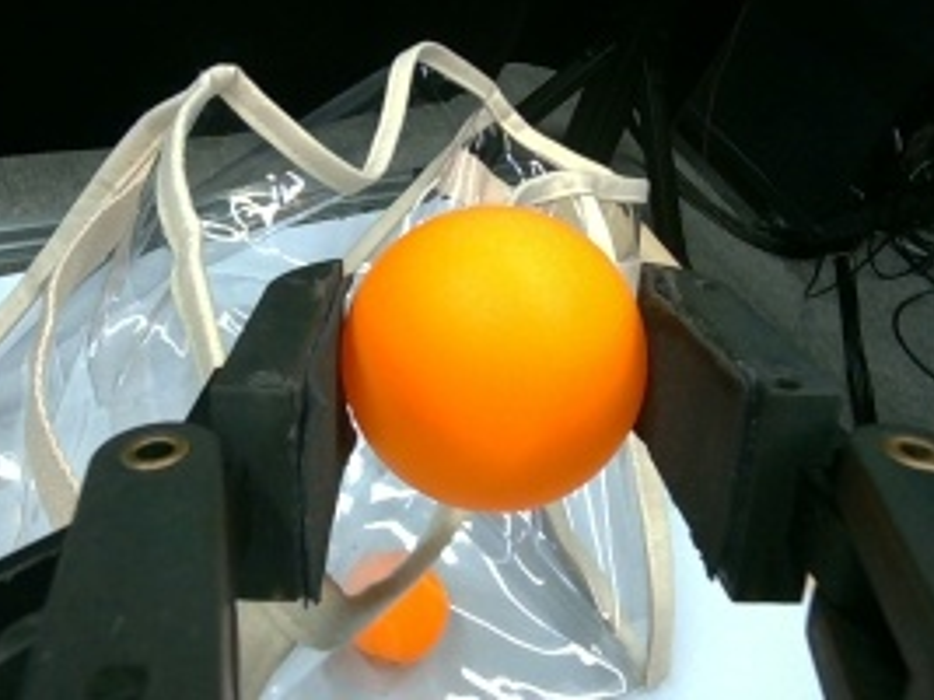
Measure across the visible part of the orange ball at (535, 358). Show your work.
Real size ≈ 3.6 cm
Edges: (344, 358), (645, 358)
Size in pixels = 645 - 344 = 301 px
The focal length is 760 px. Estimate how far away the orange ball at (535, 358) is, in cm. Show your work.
Distance from the camera = focal length · real size / size in pixels = 760 · 3.6 / 301 = 9.1 cm
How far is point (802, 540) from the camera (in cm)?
7.2
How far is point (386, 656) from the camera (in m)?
0.273
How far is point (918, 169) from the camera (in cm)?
161.1
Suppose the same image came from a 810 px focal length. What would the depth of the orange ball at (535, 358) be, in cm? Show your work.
Distance from the camera = focal length · real size / size in pixels = 810 · 3.6 / 301 = 9.7 cm
